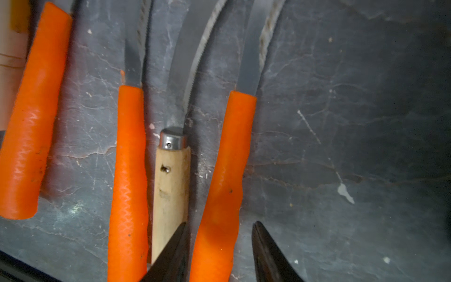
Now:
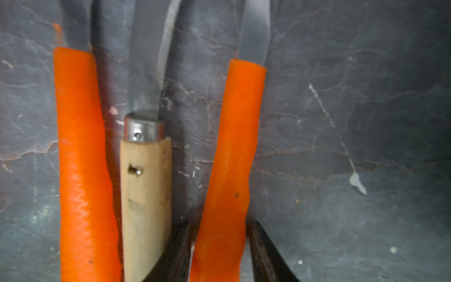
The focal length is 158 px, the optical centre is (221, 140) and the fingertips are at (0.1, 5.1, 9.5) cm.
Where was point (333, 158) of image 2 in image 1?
[321, 170]
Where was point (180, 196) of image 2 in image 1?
[195, 192]
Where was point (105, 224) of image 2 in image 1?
[141, 209]
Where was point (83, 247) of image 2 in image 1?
[125, 223]
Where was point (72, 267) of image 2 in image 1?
[117, 238]
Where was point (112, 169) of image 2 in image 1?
[148, 168]
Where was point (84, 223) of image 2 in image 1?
[128, 205]
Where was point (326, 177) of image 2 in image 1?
[316, 186]
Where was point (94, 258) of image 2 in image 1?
[132, 233]
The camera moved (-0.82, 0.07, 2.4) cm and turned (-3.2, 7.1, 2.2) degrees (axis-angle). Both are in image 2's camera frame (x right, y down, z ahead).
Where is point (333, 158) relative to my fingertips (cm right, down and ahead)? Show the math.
Same point in image 1: (321, 170)
Lens distortion: small
With the camera's turn undone = (321, 170) rotated by (3.2, -7.1, -2.2) degrees = (296, 156)
Parallax in x = 296 - 333 = -37 px
Pixels from centre = 296 - 221 = 75 px
Depth = (focal length · move right - pixels from centre · move ahead) / parallax = (158 · (-0.82) - 75 · 2.4) / (-37) = (-129.56 - 180) / (-37) = -309.56 / (-37) = 8.4 cm
Right of the camera = (x - centre x) · depth / focal length = (333 - 221) · 8.4 / 158 = 6.0 cm
Down from the camera = (y - centre y) · depth / focal length = (158 - 140) · 8.4 / 158 = 1.0 cm
Offset = (right, down, depth) - fingertips = (6.0, 1.0, 8.4) - (0.1, 5.1, 9.5) = (5.9, -4.1, -1.1) cm
Between the fingers? no
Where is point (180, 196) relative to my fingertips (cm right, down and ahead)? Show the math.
Same point in image 1: (195, 192)
Lens distortion: small, but non-square pixels can throw off triangulation
Depth ≈ 9.0 cm
Right of the camera ≈ -2.3 cm
Down from the camera ≈ 3.0 cm
Offset = (right, down, depth) - fingertips = (-2.3, 3.0, 9.0) - (0.1, 5.1, 9.5) = (-2.4, -2.1, -0.5) cm
Between the fingers? no
